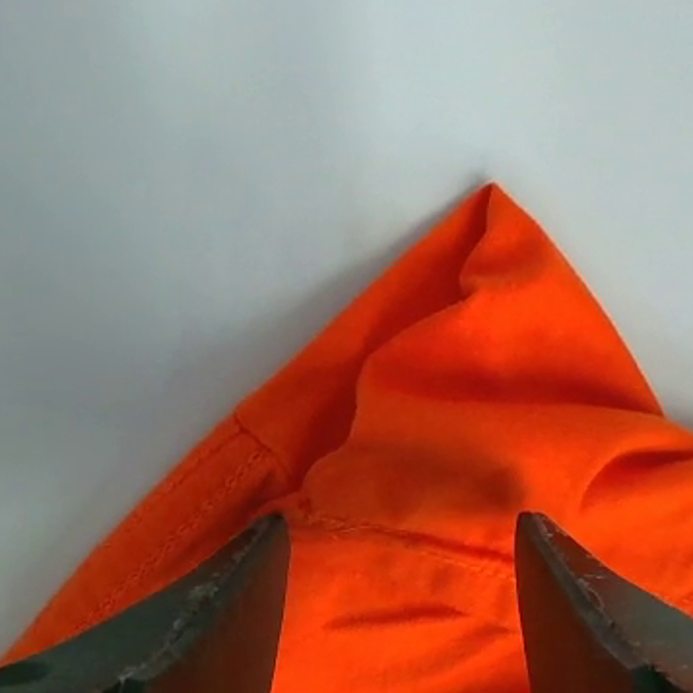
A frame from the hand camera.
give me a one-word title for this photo fabric
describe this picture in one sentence a crumpled bright orange cloth with stitched seams lies on a plain pale surface, with two dark gripper fingers reaching in from the bottom.
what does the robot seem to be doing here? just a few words handling a piece of fabric
How much left-right adjustment before the fingers are lined up with the orange cloth located at (459,418)? 14 mm to the right.
